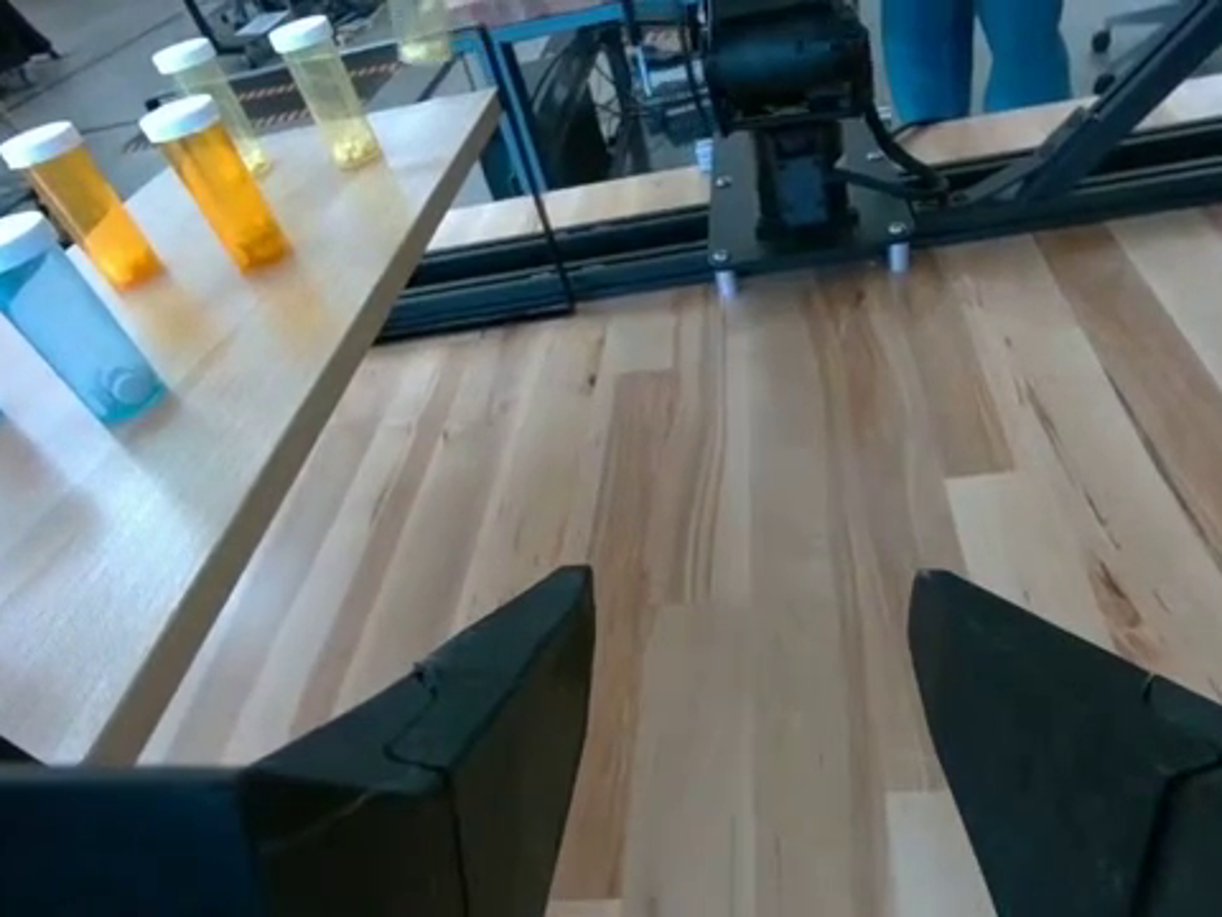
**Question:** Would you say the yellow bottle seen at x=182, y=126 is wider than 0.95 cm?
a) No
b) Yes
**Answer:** b)

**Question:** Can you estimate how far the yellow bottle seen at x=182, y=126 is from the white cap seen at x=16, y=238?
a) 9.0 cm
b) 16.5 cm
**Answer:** a)

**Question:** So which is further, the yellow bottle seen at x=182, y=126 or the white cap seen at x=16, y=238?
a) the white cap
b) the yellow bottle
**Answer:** b)

